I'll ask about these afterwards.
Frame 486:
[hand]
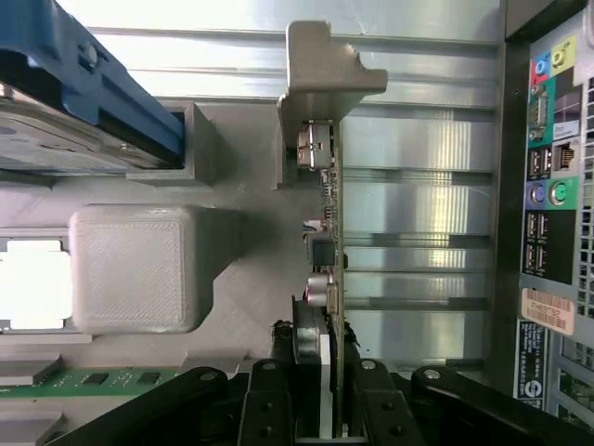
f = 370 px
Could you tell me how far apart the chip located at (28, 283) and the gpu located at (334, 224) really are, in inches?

7.0

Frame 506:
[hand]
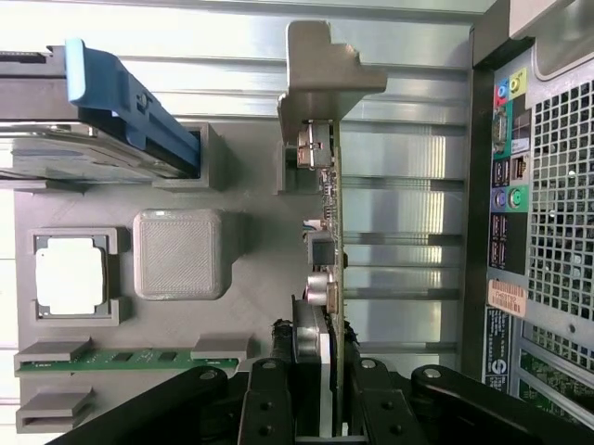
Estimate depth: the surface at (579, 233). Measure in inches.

6.8

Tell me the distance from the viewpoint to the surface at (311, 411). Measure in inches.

4.6

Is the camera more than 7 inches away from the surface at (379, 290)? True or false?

true

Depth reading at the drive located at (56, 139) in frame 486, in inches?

4.4

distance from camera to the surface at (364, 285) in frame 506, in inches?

10.3

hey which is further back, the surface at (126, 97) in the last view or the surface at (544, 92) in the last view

surface at (544, 92) in the last view

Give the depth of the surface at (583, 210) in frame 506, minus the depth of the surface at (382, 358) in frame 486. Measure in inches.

-2.3

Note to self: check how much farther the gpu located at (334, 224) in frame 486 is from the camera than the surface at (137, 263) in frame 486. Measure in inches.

2.0

